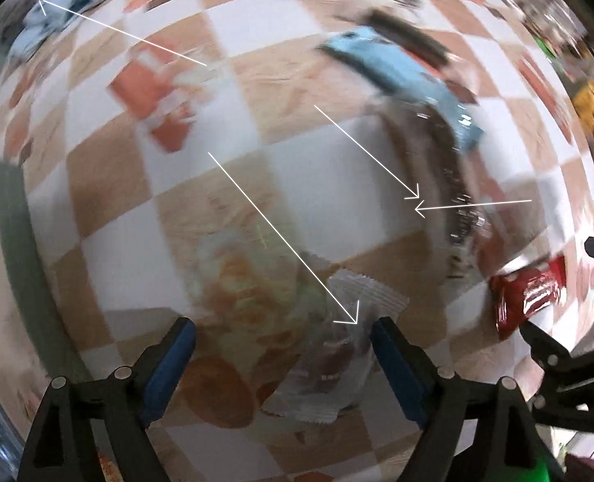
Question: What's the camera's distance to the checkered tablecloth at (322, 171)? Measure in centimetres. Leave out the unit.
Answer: 12.1

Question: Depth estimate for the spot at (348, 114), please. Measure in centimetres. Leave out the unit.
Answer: 12.2

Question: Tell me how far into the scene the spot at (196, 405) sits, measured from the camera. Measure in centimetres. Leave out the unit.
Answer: 11.9

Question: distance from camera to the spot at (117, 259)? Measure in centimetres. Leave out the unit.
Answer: 11.5

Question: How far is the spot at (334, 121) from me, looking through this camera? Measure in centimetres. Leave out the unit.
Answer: 12.1

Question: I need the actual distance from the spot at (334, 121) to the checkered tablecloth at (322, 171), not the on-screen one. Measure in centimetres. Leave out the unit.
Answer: 2.9

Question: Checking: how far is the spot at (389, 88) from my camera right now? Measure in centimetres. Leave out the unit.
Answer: 12.3

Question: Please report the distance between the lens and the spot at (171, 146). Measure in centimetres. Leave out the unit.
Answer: 11.6

